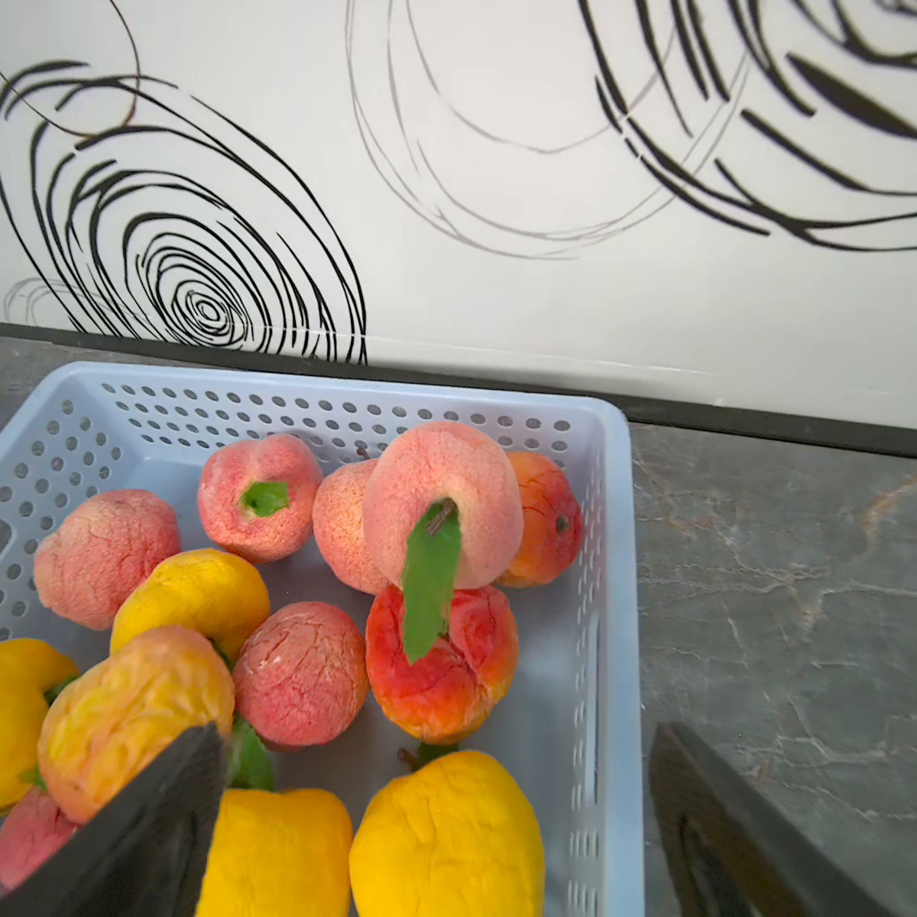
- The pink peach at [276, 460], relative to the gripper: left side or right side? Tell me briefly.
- Left, as far as I can tell.
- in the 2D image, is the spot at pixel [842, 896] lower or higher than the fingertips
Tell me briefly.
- The spot at pixel [842, 896] is lower in the 2D image.
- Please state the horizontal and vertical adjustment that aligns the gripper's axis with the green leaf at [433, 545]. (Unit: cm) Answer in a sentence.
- Go 0.2 cm to the left and 2.3 cm down.
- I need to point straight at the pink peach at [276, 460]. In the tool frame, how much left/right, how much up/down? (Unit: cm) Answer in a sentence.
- The sideways and vertical offset from the gripper's axis to the pink peach at [276, 460] is 8.8 cm to the left and 3.7 cm down.
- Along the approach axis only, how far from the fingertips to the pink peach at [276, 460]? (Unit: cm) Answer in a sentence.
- The pink peach at [276, 460] is 18.2 cm ahead.
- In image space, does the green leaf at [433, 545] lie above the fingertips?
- Yes.
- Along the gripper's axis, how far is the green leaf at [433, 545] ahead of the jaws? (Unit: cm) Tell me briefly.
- Estimated 9.1 cm.
